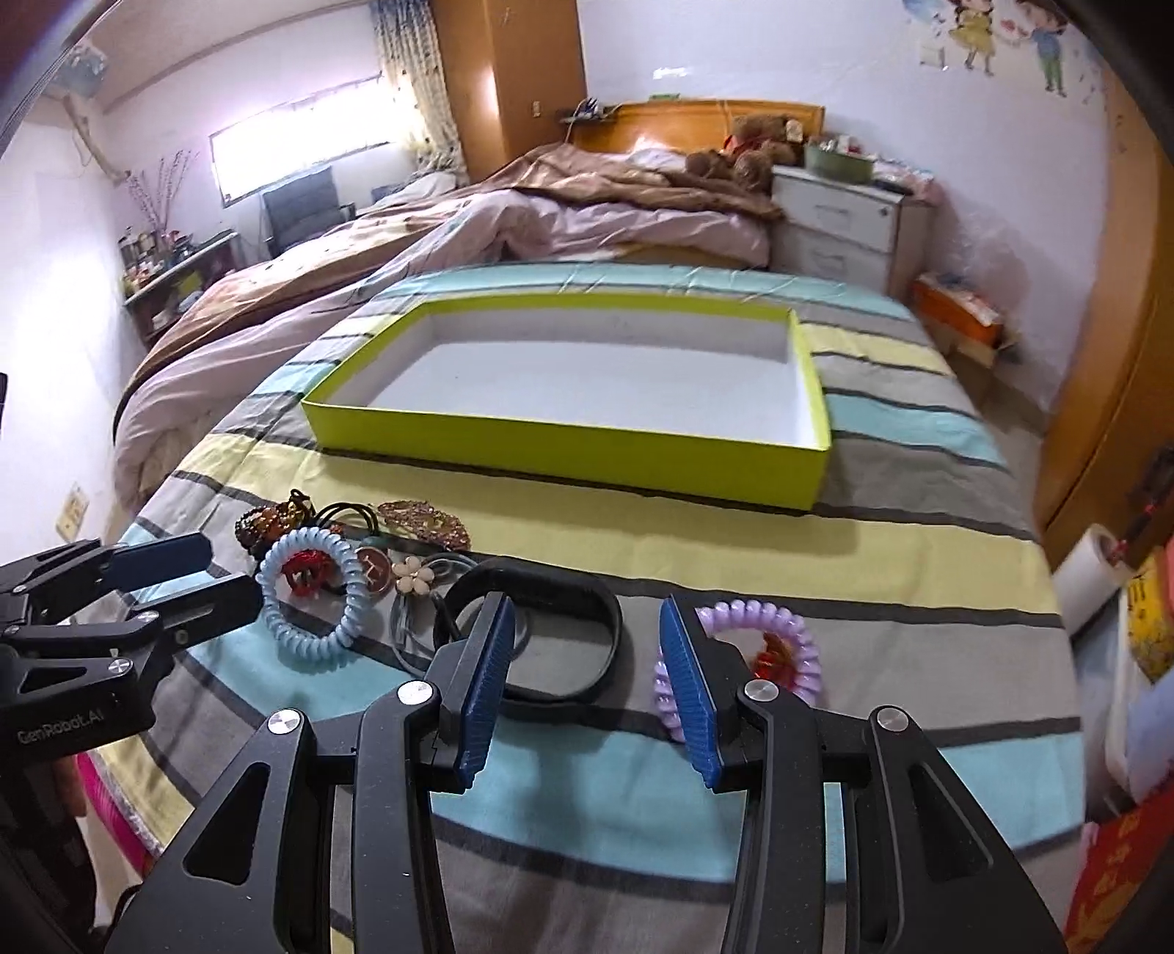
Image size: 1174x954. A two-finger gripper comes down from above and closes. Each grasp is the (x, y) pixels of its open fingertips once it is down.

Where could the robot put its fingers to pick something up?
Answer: [[759, 393], [845, 418]]

